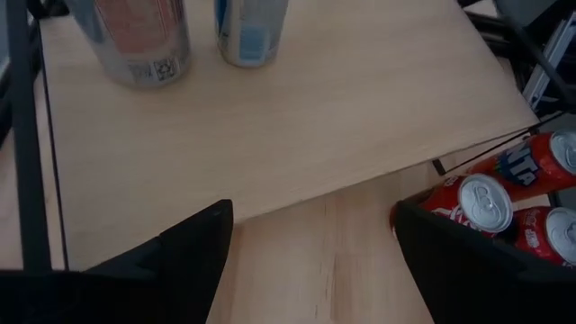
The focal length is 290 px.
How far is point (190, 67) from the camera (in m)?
0.23
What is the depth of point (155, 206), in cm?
18.6
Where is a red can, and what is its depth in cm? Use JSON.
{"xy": [546, 223], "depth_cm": 27.0}
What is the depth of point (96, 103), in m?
0.20
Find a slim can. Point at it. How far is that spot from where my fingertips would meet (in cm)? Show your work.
Where the fingertips would meet: pixel (317, 215), depth ≈ 11.0 cm
Slim can: pixel (248, 18), depth ≈ 19.7 cm
Ahead = object depth - fingertip depth = 19.7 - 11.0 = 8.7 cm
Right of the fingertips ≈ -3.8 cm
Down from the fingertips ≈ -11.8 cm
Total distance = √(ahead² + right² + down²) = √(8.7² + (-3.8)² + (-11.8)²) = 15.1 cm
